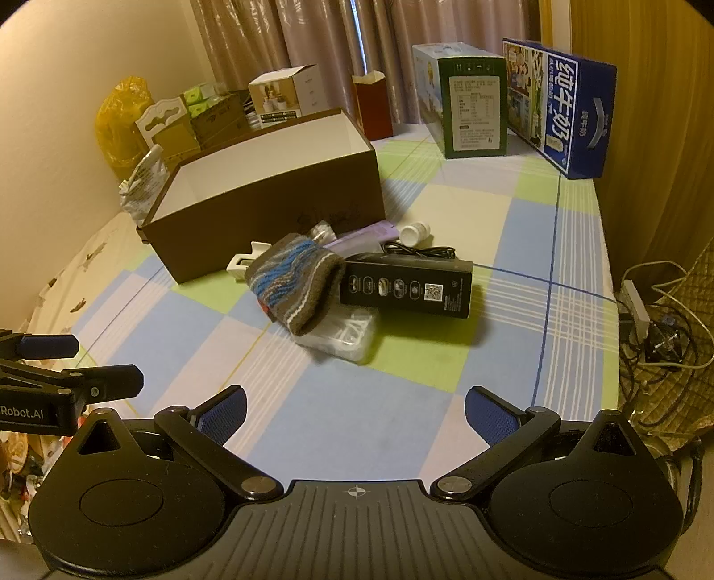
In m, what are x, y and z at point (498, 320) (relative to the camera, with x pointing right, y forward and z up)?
(0.151, 0.334, -0.013)

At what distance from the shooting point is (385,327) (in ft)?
1.162

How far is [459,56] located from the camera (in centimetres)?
42.1

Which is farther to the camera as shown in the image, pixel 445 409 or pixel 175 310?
pixel 175 310

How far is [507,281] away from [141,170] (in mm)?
1362

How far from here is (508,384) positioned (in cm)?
28.5

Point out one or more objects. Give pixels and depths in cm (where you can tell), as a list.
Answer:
- striped knit sleeve (297, 281): 34.8 cm
- black carton (406, 290): 30.4 cm
- open brown box (268, 210): 42.1 cm
- white bottle (415, 232): 39.4 cm
- clear plastic case (344, 339)

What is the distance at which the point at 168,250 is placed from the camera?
1.398 feet

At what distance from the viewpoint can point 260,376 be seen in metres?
0.341

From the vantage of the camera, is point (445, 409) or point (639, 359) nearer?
point (445, 409)

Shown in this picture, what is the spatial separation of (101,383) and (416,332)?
0.944ft

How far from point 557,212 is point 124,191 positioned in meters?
1.423

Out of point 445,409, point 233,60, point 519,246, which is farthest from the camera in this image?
point 233,60

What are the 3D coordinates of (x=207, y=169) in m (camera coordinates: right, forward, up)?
(-0.295, 0.573, 0.275)

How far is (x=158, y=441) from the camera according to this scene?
0.076m

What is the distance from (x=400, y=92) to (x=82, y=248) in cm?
185.5

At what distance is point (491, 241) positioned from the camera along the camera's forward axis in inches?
16.24

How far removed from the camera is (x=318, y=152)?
1.980 ft
